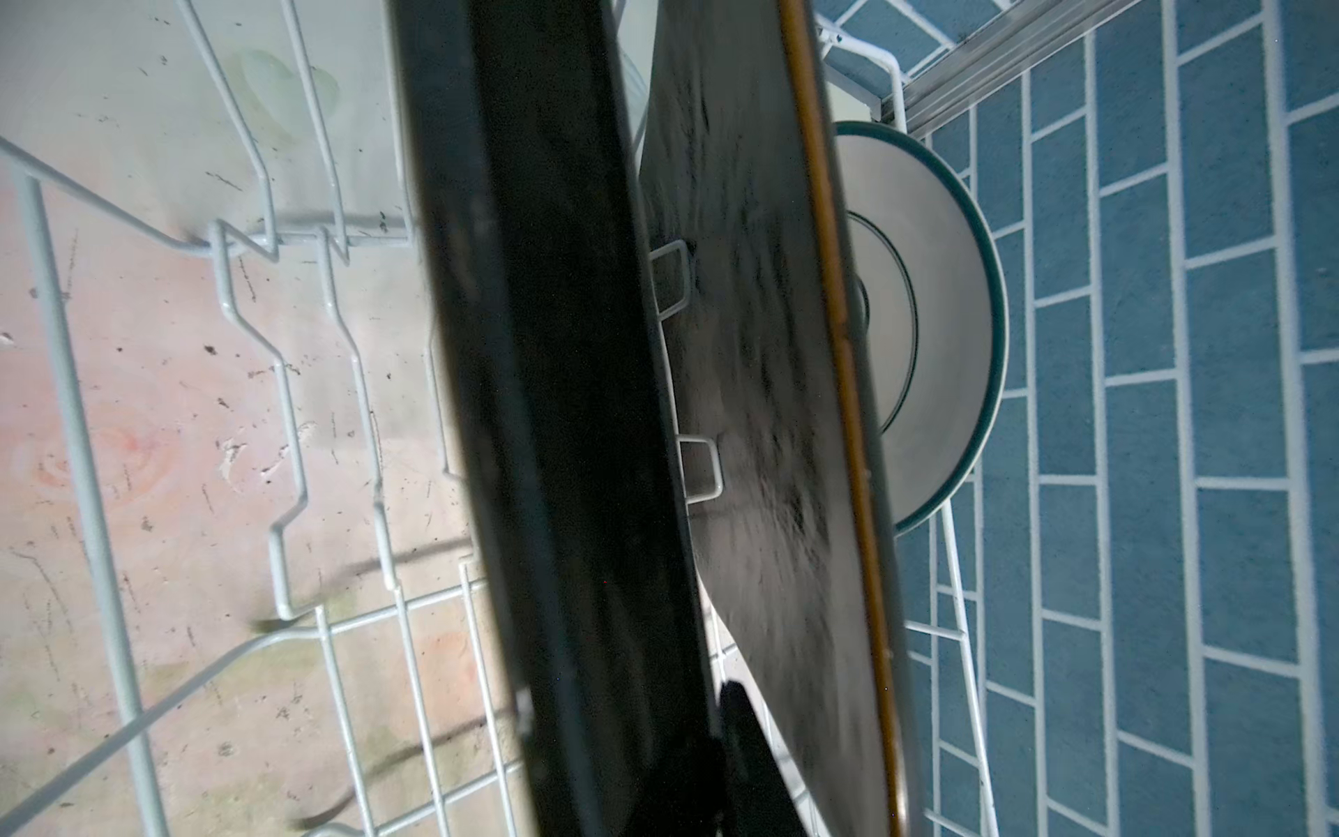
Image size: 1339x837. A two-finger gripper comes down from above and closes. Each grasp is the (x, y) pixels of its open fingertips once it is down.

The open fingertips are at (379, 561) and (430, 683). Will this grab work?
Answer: Yes

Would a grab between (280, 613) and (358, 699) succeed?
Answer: No

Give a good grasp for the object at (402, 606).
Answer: [[209, 696], [421, 575]]

